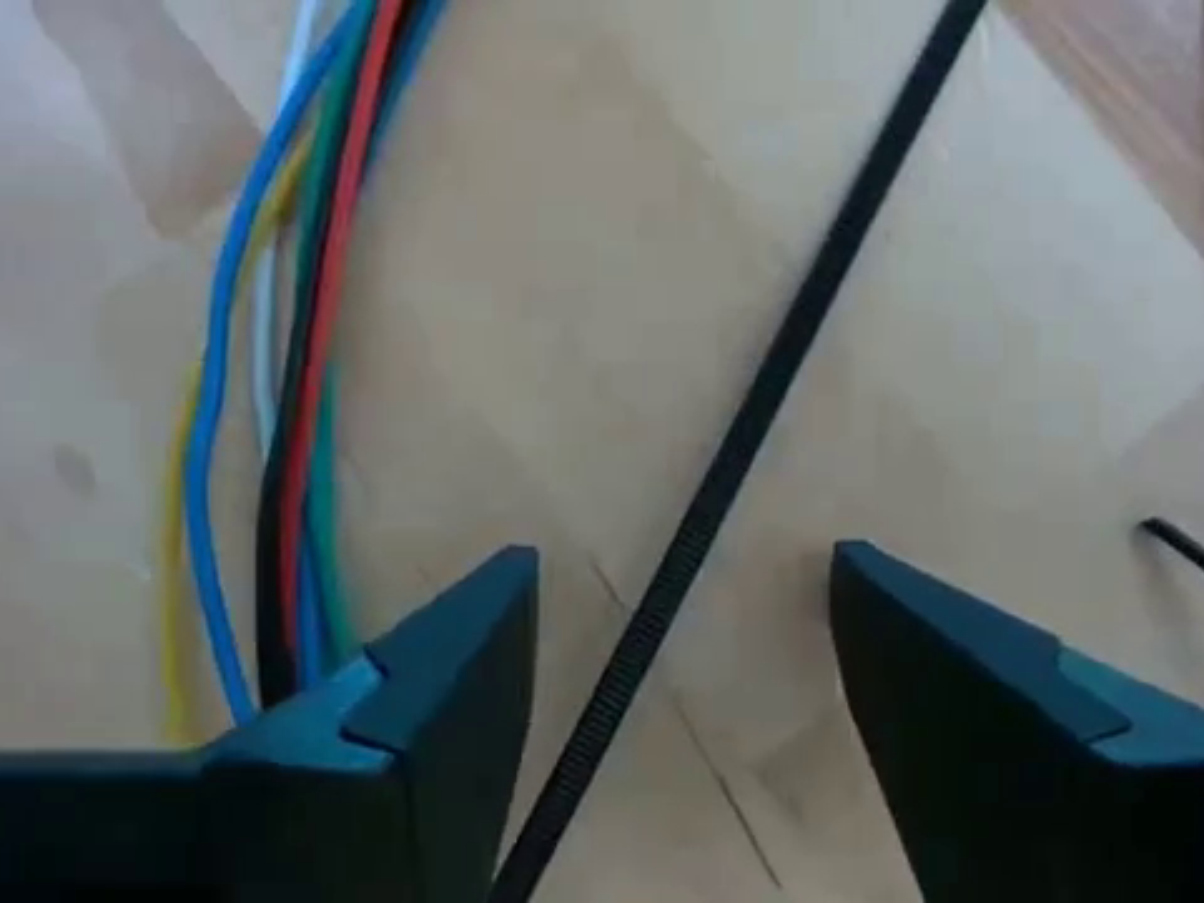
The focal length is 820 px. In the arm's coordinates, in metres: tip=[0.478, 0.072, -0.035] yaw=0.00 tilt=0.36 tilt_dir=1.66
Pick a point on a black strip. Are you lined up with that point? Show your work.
Black strip: at (623, 675)
Spot straight below the gripper: (712, 588)
Offset right in the picture ≈ -0.012 m
Offset up in the picture ≈ -0.012 m
Picture right, in the arm's axes = (cos(yaw), sin(yaw)) = (cos(0.00), sin(0.00)) = (1.000, 0.000)
Picture up, in the arm's axes = (-sin(yaw), cos(yaw)) = (0.000, 1.000)
Move = offset right * picture right + offset up * picture up = -0.012 * (1.000, 0.000) + (-0.012) * (0.000, 1.000) = (-0.012, -0.012) m
New position = tip + move = (0.478, 0.072) + (-0.012, -0.012) = (0.466, 0.060) m
Distance to move = sqrt((-0.012)^2 + (-0.012)^2) = 0.017 m
Lined up (within 0.02 m)? 0.017 < 0.02, so yes
